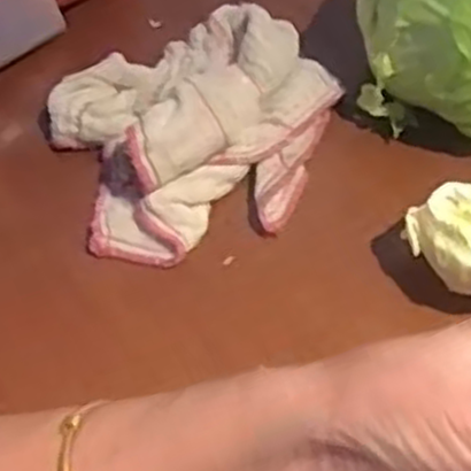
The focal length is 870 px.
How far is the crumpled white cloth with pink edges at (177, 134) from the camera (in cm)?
47.6
